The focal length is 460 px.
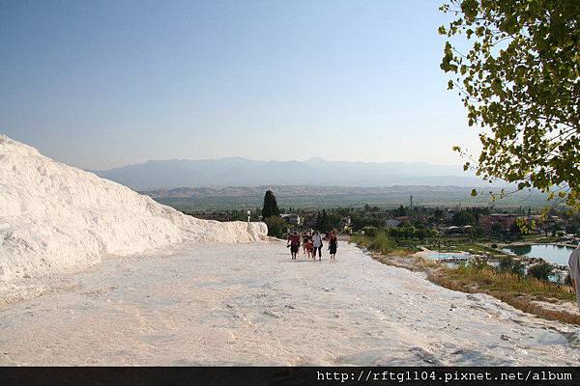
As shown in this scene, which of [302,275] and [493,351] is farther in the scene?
[302,275]

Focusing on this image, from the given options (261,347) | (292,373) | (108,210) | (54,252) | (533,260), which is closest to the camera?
(292,373)

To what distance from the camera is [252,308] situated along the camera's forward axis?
33.0ft

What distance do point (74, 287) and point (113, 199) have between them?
14.6 m

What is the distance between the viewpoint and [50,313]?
942 centimetres

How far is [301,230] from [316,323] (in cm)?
5333

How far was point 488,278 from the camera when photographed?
16.0 meters

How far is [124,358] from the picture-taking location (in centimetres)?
654

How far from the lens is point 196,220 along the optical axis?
34094 millimetres

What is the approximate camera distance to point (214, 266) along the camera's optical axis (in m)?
18.3

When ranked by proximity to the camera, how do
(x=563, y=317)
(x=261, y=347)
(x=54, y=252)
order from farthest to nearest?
1. (x=54, y=252)
2. (x=563, y=317)
3. (x=261, y=347)

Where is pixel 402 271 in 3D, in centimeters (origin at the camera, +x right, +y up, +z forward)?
(467, -327, 1888)

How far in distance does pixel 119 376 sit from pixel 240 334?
8.09ft

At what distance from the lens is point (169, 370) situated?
6.07 m

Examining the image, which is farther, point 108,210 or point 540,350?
point 108,210

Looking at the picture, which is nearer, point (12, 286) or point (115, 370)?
point (115, 370)

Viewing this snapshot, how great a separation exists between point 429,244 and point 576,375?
58.0 m

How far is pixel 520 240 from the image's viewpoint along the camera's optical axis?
242 feet

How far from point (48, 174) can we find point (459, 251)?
44.7 metres

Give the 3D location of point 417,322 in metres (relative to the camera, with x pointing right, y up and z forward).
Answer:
(2.56, -2.62, 9.18)

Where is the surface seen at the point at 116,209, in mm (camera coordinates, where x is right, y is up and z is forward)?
(-9337, -910, 24484)

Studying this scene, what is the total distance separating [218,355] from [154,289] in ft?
20.9

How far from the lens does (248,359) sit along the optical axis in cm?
655
